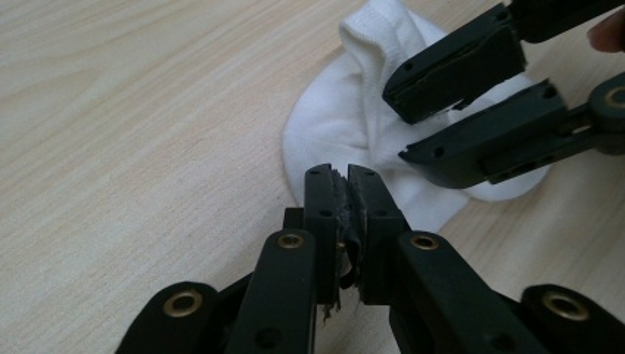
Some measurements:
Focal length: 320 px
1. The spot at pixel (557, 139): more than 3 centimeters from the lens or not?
yes
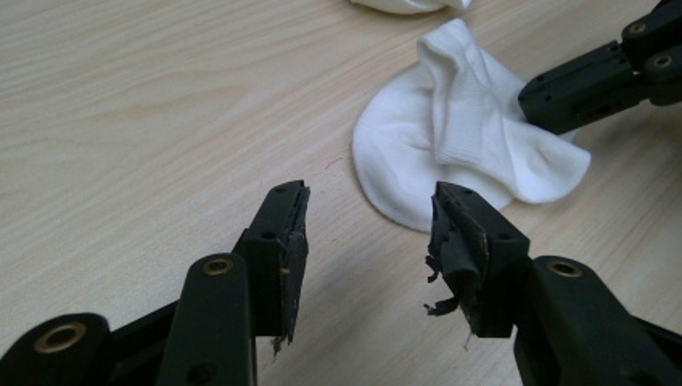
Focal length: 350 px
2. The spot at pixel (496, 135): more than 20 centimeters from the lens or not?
no
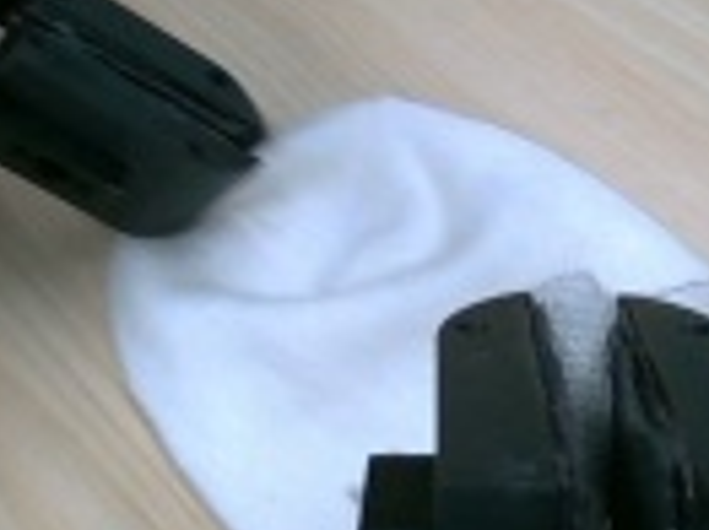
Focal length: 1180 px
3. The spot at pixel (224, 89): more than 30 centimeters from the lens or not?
no
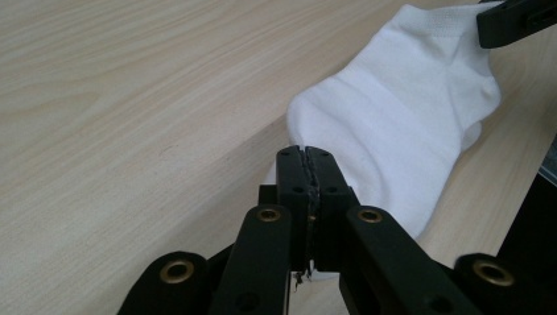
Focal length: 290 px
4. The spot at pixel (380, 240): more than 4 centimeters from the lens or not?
yes
